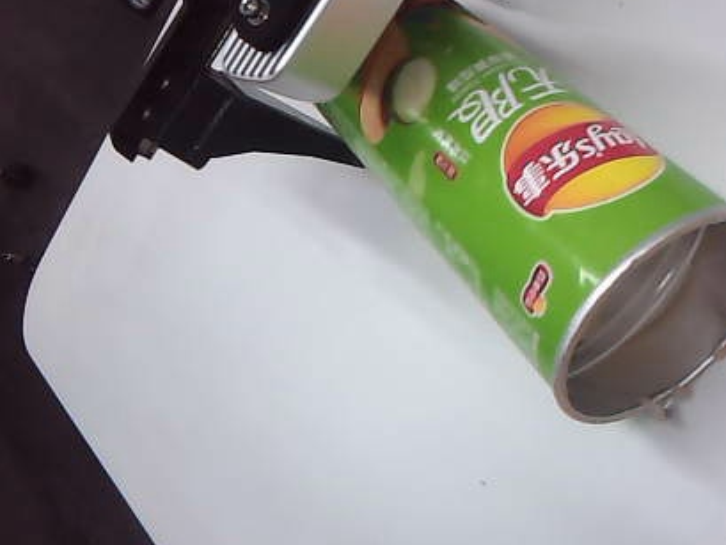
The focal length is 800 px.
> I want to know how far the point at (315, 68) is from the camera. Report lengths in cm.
21.1 cm.
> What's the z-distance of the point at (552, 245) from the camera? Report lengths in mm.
I'd say 189 mm.
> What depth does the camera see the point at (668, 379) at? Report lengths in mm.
It's roughly 233 mm from the lens.
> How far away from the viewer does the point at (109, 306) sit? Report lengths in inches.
The point at (109, 306) sits about 19.7 in away.
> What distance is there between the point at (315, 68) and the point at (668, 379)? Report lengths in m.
Looks like 0.135 m.
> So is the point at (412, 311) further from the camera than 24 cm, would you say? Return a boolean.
True
